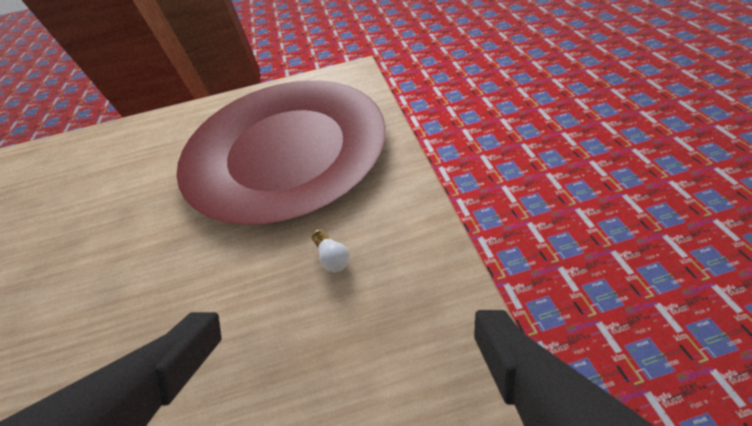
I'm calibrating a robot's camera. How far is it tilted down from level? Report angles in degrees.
Roughly 52 deg

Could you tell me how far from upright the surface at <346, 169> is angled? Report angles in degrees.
Roughly 79 deg

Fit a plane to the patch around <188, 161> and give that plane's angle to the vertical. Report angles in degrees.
Roughly 79 deg

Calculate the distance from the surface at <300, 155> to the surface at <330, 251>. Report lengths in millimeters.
Roughly 156mm

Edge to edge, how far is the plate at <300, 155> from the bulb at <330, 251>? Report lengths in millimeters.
Roughly 25mm

